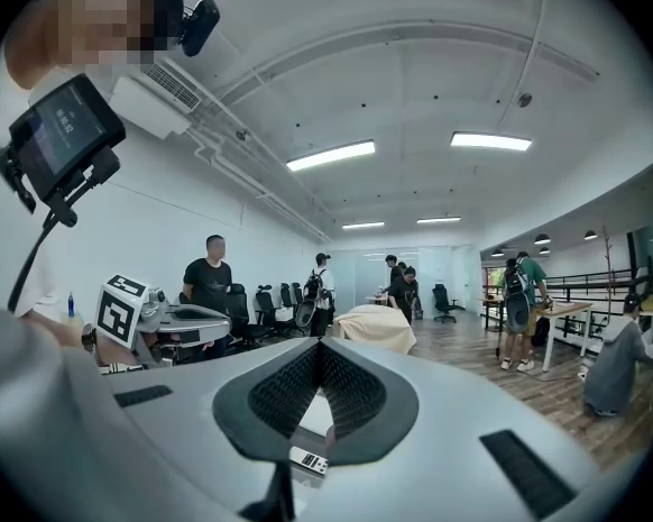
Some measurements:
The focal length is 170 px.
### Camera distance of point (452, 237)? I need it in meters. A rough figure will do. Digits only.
4.8

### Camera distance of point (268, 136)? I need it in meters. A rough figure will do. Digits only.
2.5

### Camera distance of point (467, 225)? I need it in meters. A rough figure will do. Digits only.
4.6

